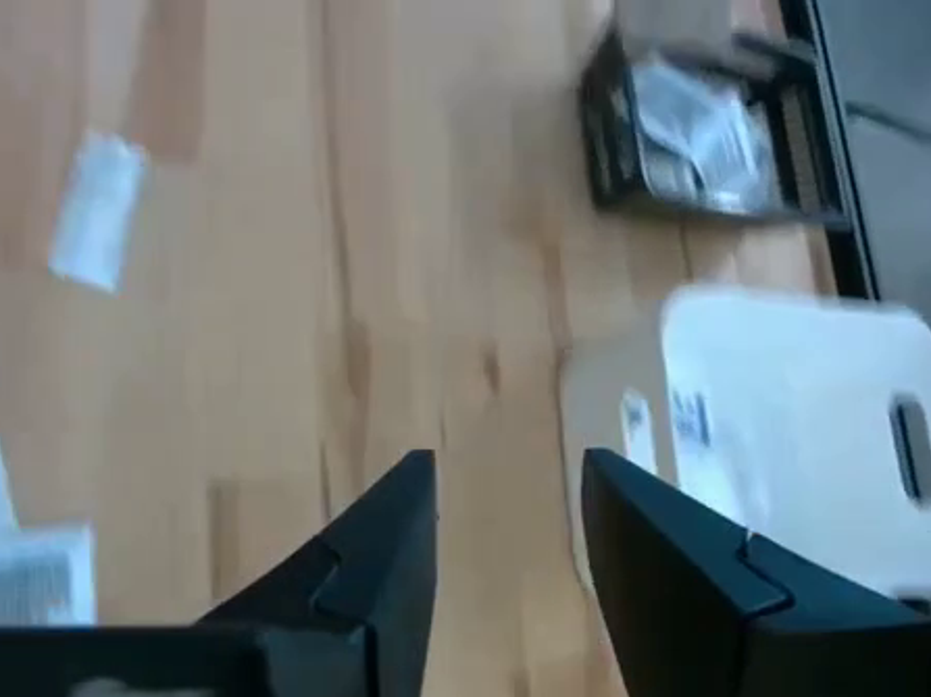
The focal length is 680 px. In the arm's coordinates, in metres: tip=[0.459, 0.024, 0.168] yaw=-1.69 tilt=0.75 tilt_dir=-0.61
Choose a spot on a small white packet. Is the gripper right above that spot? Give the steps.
Small white packet: pixel (101, 190)
Going straight down, the gripper lands at: (306, 533)
Offset right in the image ≈ -0.089 m
Offset up in the image ≈ 0.124 m
Image right, in the arm's axes = (cos(yaw), sin(yaw)) = (cos(-1.69), sin(-1.69)) = (-0.119, -0.993)
Image up, in the arm's axes = (-sin(yaw), cos(yaw)) = (0.993, -0.119)
Move = offset right × image right + offset up × image up = -0.089 × (-0.119, -0.993) + 0.124 × (0.993, -0.119) = (0.134, 0.074) m
Target = tip + move = (0.459, 0.024) + (0.134, 0.074) = (0.593, 0.098) m
Length of the move = √(0.134² + 0.074²) = 0.153 m
Lined up (within 0.02 m)? 0.153 ≥ 0.02, so no
